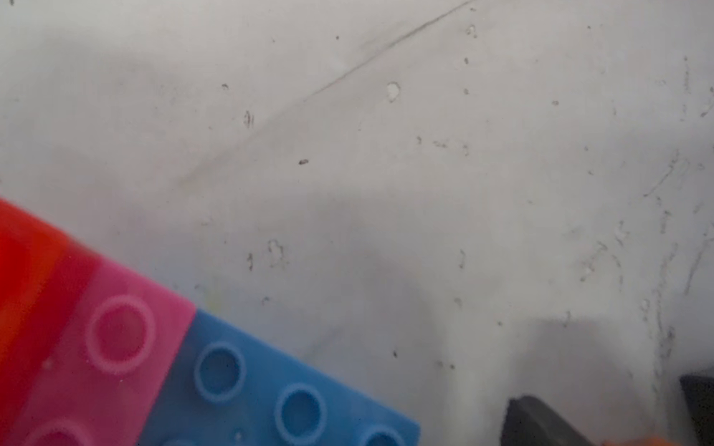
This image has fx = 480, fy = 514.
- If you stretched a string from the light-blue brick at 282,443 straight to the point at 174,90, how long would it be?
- around 7.9 centimetres
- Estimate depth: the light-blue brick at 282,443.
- around 8.7 centimetres
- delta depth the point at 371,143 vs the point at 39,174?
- around 2.8 centimetres
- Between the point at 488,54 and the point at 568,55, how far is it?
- around 2.7 centimetres
